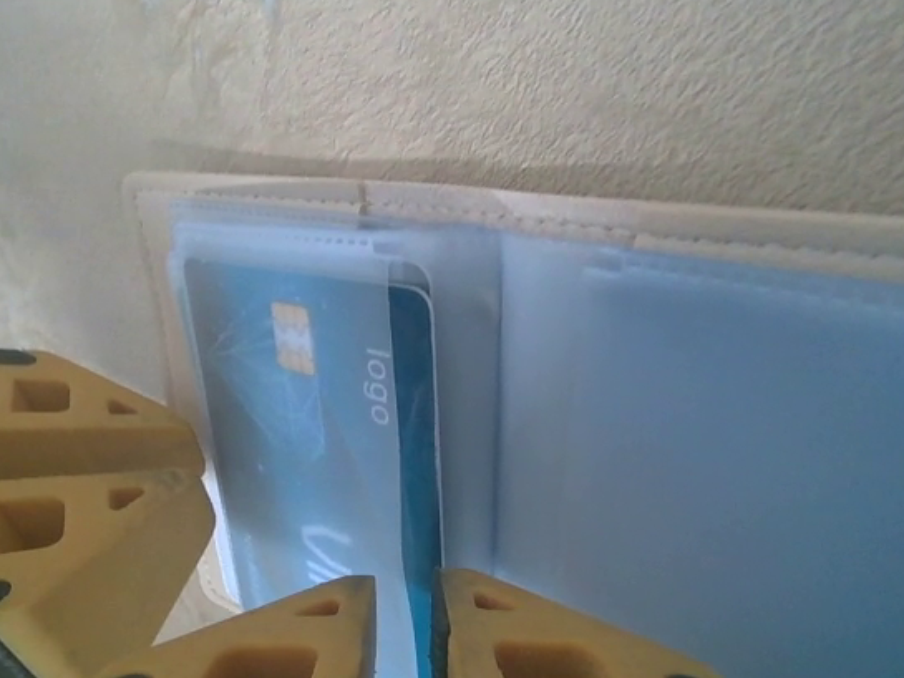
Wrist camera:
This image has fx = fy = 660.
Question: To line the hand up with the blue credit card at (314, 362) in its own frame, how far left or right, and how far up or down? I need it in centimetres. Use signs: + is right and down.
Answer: (-1.5, -2.8)

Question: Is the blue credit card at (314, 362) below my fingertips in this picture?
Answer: no

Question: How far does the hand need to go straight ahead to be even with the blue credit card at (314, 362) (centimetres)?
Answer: 2.0

